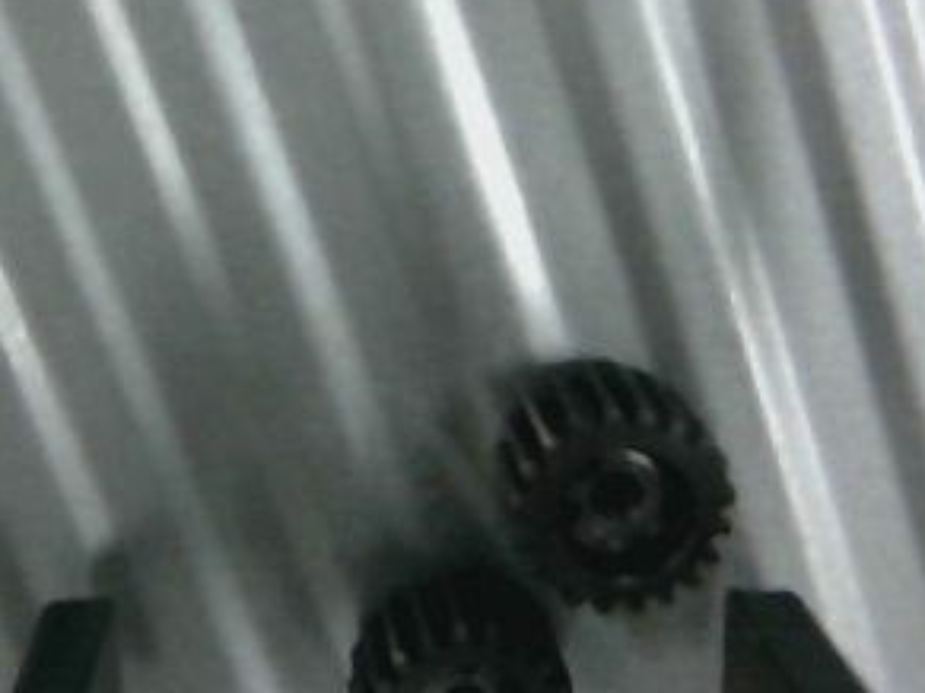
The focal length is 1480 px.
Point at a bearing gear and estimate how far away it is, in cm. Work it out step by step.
Position in the image: (615, 481)
Endpoints: (586, 360), (647, 601)
Size in pixels = √((647 - 586)² + (601 - 360)²) = 249 px
Real size ≈ 2.3 cm
Distance from the camera = focal length × real size / size in pixels = 1480 × 2.3 / 249 = 13.7 cm
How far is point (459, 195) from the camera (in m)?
0.142
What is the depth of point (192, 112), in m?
0.140
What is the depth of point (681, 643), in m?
0.152
